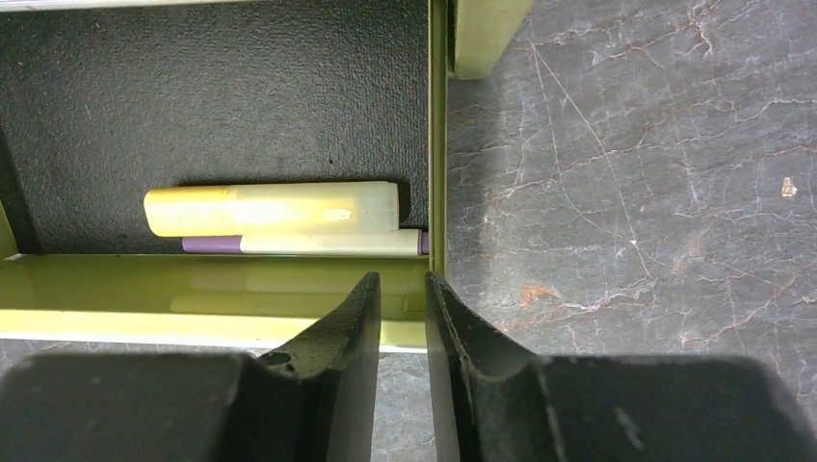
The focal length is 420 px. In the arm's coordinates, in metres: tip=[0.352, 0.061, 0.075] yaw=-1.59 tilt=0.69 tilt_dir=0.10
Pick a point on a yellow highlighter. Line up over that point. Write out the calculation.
Yellow highlighter: pixel (270, 208)
Going straight down, the gripper lands at: (412, 249)
Offset right in the picture ~ -0.063 m
Offset up in the picture ~ 0.020 m
Picture right, in the arm's axes = (cos(yaw), sin(yaw)) = (cos(-1.59), sin(-1.59)) = (-0.019, -1.000)
Picture up, in the arm's axes = (-sin(yaw), cos(yaw)) = (1.000, -0.019)
Move = offset right * picture right + offset up * picture up = -0.063 * (-0.019, -1.000) + 0.020 * (1.000, -0.019) = (0.021, 0.063) m
Goal = tip + move = (0.352, 0.061) + (0.021, 0.063) = (0.373, 0.124) m
Distance to move = sqrt(0.021**2 + 0.063**2) = 0.066 m
Already lined up (within 0.02 m)? 0.066 >= 0.02, so no
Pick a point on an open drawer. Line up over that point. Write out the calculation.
Open drawer: pixel (193, 290)
Going straight down, the gripper lands at: (412, 249)
Offset right in the picture ~ -0.094 m
Offset up in the picture ~ -0.015 m
Picture right, in the arm's axes = (cos(yaw), sin(yaw)) = (cos(-1.59), sin(-1.59)) = (-0.019, -1.000)
Picture up, in the arm's axes = (-sin(yaw), cos(yaw)) = (1.000, -0.019)
Move = offset right * picture right + offset up * picture up = -0.094 * (-0.019, -1.000) + (-0.015) * (1.000, -0.019) = (-0.013, 0.094) m
Goal = tip + move = (0.352, 0.061) + (-0.013, 0.094) = (0.339, 0.155) m
Distance to move = sqrt((-0.013)**2 + 0.094**2) = 0.095 m
Already lined up (within 0.02 m)? 0.095 >= 0.02, so no
